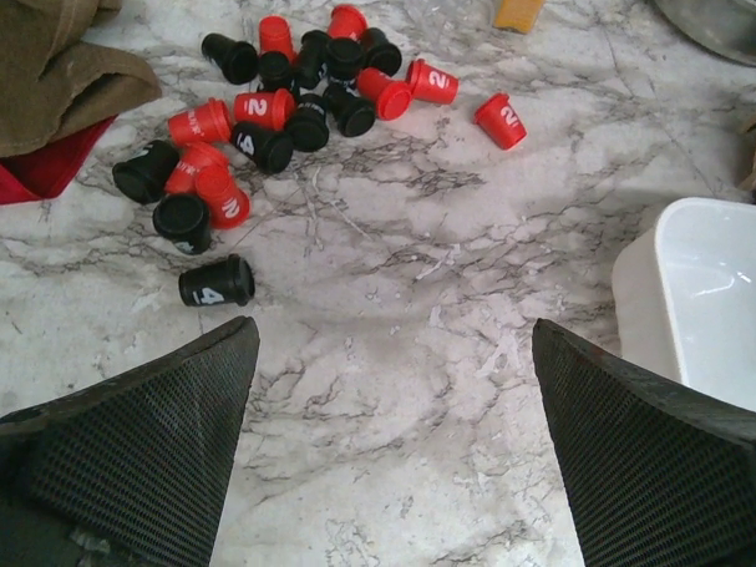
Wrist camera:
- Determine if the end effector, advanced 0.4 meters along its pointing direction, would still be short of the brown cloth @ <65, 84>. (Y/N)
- N
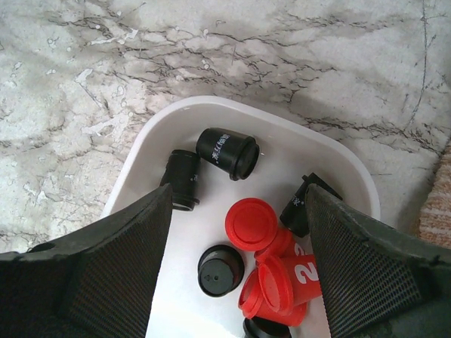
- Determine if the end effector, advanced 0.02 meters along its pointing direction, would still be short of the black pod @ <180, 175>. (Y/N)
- Y
